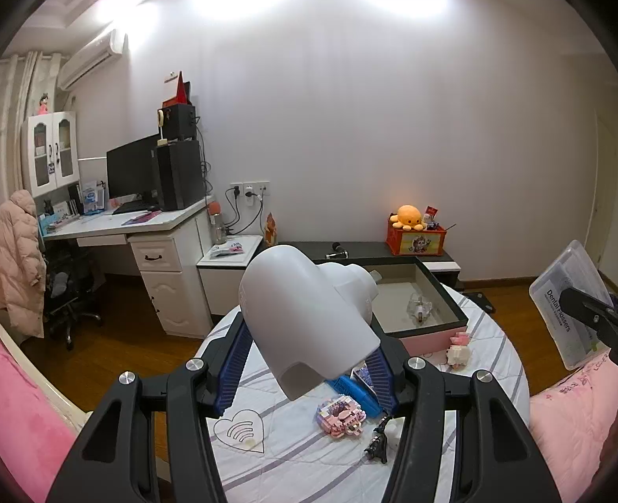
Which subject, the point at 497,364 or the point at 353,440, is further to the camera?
the point at 497,364

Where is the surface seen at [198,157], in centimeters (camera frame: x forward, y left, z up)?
(125.8, 65.1, 56.0)

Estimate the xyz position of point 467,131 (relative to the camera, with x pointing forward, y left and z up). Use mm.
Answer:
(1196, -1037, 781)

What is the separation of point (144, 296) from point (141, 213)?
0.832m

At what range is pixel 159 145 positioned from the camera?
1001mm

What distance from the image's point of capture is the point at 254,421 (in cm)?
24.1

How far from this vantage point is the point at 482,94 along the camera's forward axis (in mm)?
1061

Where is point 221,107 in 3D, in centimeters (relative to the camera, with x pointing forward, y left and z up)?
(121.4, 52.4, 87.7)

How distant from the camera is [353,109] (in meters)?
1.212

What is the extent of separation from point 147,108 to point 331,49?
1274 mm

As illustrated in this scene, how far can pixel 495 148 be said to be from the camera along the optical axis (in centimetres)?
121.0

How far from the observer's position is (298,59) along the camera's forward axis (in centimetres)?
108.7

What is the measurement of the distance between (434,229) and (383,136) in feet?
2.065

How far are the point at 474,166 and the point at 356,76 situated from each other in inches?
37.67

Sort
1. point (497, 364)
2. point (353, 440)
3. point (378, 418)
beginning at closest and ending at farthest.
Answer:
point (353, 440), point (378, 418), point (497, 364)

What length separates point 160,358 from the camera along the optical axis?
1098 mm

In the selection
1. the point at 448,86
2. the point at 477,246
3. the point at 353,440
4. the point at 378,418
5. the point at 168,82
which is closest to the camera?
the point at 353,440

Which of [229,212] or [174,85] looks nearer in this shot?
[174,85]

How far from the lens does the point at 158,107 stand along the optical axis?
1.194 meters

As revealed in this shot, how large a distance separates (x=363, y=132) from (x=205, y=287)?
127.9 centimetres

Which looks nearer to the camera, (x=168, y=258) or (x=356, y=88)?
(x=168, y=258)

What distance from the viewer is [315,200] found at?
1.448 meters

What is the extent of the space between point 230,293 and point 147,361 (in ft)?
2.203
